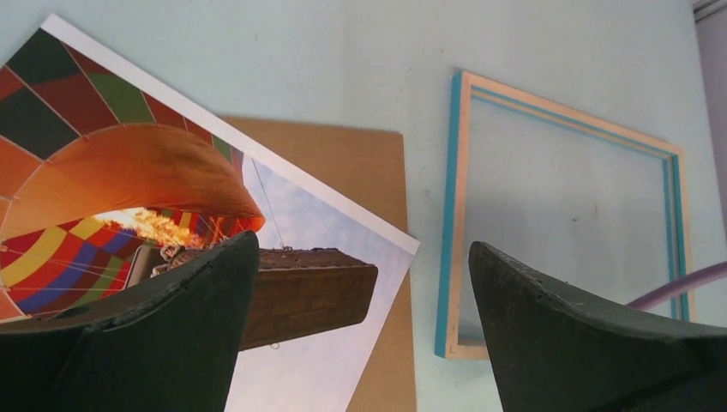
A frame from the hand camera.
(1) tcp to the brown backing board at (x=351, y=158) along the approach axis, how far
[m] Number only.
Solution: 0.213
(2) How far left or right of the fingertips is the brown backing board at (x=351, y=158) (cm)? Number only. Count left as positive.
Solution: 1.2
